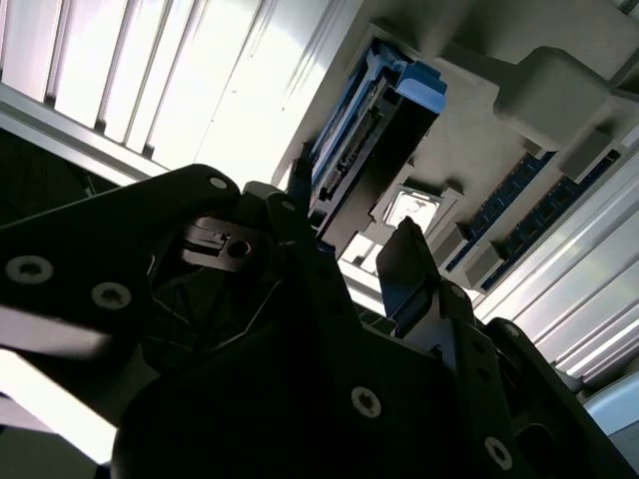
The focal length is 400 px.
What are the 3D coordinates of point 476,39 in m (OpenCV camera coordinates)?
(0.103, -0.129, 0.254)

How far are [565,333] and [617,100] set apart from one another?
223 millimetres

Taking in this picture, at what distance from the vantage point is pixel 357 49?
251 mm

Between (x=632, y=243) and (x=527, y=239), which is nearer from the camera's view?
(x=527, y=239)

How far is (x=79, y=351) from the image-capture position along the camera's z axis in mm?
61

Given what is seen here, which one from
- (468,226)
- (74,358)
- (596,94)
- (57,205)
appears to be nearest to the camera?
(74,358)

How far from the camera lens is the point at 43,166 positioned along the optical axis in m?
1.20

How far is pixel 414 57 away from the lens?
0.762ft

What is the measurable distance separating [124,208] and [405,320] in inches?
3.56

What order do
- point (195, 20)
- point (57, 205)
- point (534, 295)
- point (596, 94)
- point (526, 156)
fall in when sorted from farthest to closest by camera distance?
point (57, 205) > point (534, 295) > point (526, 156) > point (195, 20) > point (596, 94)

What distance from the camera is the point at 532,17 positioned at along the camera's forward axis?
246mm

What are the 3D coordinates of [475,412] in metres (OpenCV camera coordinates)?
(0.030, 0.033, 0.074)

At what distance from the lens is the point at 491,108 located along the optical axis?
0.902ft

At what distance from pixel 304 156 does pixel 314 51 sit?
0.07m

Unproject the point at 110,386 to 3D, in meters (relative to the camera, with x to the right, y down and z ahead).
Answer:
(-0.034, 0.024, 0.063)

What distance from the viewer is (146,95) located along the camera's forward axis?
29.2cm

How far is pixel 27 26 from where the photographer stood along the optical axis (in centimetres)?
27.2

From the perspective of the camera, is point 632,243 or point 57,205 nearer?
point 632,243

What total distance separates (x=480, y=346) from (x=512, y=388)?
0.084 feet

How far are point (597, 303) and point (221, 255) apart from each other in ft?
1.26

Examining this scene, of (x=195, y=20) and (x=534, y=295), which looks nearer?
(x=195, y=20)

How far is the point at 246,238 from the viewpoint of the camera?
10.7 centimetres
